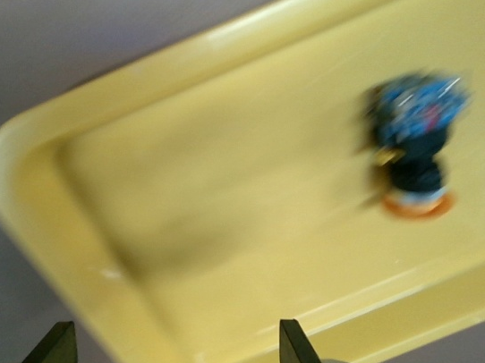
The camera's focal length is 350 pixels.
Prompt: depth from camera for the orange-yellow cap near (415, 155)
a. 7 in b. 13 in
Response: a

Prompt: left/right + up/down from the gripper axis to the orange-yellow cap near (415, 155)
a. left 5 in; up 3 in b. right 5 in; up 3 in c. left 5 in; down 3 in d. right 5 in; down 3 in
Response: b

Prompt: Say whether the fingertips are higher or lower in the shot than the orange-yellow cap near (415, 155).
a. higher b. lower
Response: b

